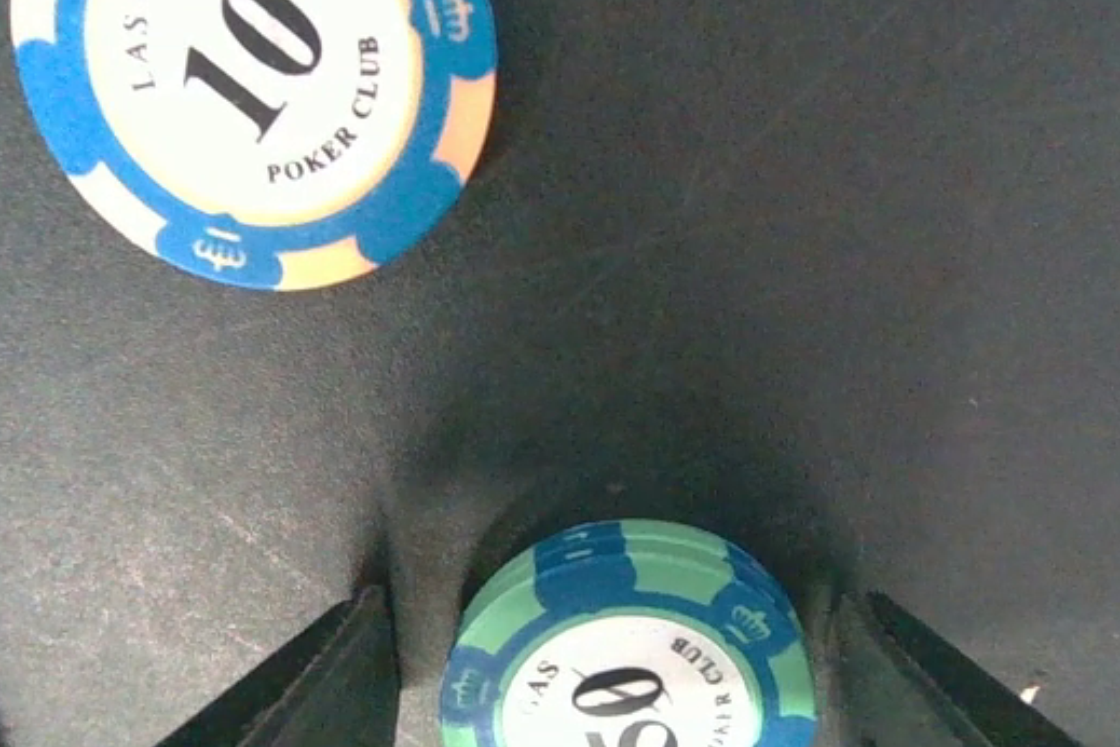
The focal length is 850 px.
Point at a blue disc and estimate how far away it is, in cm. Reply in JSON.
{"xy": [255, 39], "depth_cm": 6.9}
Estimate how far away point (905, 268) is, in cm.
8.3
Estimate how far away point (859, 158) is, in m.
0.08
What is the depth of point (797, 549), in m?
0.09
